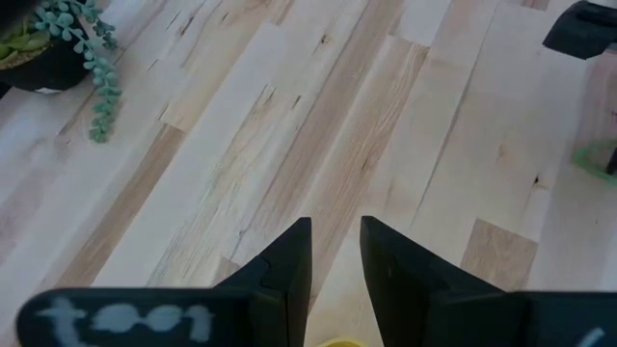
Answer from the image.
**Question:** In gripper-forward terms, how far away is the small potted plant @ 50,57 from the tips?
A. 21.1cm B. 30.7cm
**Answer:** A.

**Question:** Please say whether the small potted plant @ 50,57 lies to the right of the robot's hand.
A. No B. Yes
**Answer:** A.

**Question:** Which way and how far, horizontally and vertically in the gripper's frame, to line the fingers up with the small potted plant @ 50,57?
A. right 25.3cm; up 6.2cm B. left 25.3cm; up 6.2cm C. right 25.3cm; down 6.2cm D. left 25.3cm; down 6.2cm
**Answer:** B.

